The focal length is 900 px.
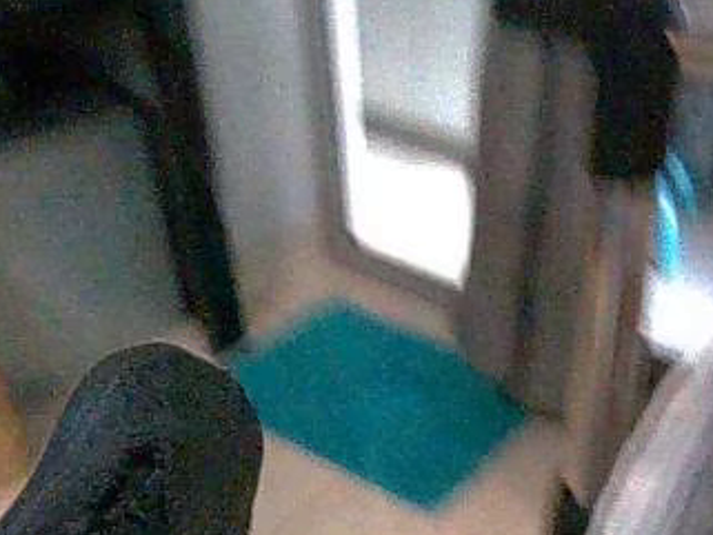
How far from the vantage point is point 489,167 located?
1.159m

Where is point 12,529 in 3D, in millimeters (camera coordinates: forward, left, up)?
(71, 26, -20)

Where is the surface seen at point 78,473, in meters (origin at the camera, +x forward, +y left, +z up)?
(0.075, 0.022, -0.017)

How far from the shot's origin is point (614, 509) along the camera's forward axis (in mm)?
270

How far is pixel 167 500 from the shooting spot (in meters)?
0.076

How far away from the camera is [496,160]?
3.775ft

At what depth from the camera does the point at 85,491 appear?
73 millimetres

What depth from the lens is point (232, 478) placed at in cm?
8.8

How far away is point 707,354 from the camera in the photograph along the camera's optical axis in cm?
25.2

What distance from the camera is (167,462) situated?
80 mm

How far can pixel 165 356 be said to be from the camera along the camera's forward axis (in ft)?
0.341
